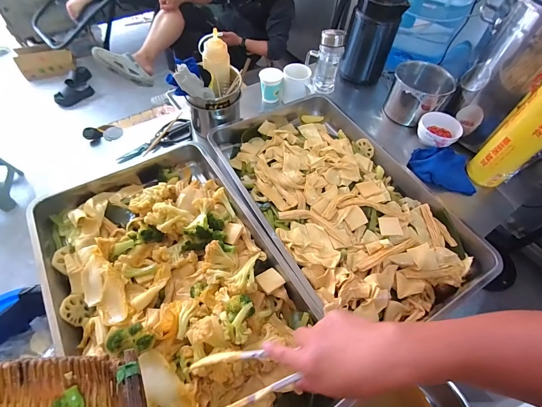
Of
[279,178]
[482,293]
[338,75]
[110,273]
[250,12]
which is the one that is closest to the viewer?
[110,273]

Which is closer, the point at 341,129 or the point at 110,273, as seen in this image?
the point at 110,273

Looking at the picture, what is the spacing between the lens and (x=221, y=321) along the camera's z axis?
0.48 m

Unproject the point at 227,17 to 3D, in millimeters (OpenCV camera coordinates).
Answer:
(-284, -1214, 1848)

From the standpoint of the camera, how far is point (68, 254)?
562 mm

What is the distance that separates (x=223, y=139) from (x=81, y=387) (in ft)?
2.00

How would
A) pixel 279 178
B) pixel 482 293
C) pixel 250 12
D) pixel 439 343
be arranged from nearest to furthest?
pixel 439 343, pixel 279 178, pixel 482 293, pixel 250 12

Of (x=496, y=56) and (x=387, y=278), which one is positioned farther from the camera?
(x=496, y=56)

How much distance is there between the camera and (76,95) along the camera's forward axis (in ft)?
7.04

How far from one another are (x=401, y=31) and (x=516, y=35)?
718 millimetres

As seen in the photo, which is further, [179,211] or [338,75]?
[338,75]

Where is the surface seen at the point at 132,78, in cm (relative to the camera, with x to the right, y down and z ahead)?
(-73.5, -66.4, 150.3)

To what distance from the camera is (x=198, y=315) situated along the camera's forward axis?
492 mm

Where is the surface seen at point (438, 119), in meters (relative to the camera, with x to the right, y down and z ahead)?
(0.525, -0.263, 0.884)

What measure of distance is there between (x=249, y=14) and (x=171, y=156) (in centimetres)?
150.0

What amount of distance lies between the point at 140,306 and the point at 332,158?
535 mm

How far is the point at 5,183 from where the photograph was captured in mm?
1566

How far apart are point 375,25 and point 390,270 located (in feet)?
2.51

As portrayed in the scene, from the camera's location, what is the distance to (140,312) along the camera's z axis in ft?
1.60

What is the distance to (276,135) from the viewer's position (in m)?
0.78

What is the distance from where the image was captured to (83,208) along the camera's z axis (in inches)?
23.45

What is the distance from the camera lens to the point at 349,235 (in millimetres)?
622

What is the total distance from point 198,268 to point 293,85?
628mm
